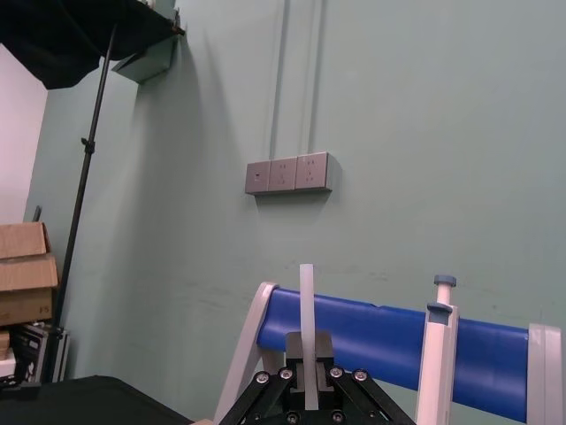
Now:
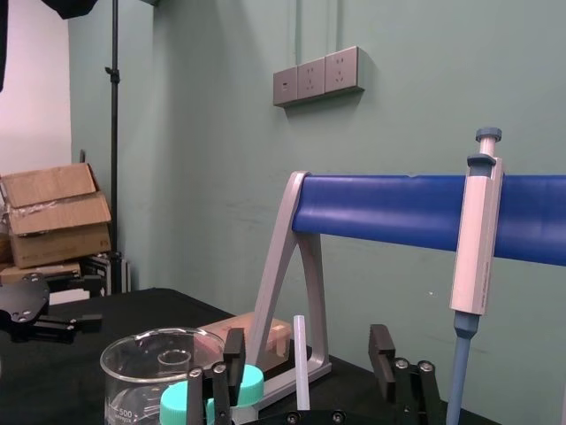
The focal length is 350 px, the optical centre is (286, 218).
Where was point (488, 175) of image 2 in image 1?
[446, 323]
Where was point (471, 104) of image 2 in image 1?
[427, 217]
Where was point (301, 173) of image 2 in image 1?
[270, 285]
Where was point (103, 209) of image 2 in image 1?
[51, 273]
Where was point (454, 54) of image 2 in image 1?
[412, 172]
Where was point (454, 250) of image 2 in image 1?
[416, 389]
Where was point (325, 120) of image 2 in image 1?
[294, 214]
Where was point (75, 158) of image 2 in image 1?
[29, 215]
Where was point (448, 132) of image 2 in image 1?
[407, 240]
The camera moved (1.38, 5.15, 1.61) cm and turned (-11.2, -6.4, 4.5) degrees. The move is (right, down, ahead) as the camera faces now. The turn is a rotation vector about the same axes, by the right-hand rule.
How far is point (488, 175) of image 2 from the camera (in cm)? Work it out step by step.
Same point in image 1: (446, 323)
Lens distortion: small
Corrected for the turn = (446, 323) rotated by (11.2, 6.4, -4.5) degrees = (495, 241)
Disparity in y = 241 - 175 = 66 px
Pixels from centre = 241 - 218 = 23 px
Depth = (focal length * move down - pixels from centre * move ahead) / disparity = (350 * 5.15 - 23 * 1.61) / 66 = (1802.5 - 37.03) / 66 = 1765.47 / 66 = 26.7 cm
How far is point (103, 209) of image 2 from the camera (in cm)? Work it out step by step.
Same point in image 1: (51, 273)
Lens distortion: small
Corrected for the turn = (51, 273) rotated by (11.2, 6.4, -4.5) degrees = (109, 218)
Disparity in y = 218 - 209 = 9 px, too small to triangulate
Estimated depth: about 173.4 cm
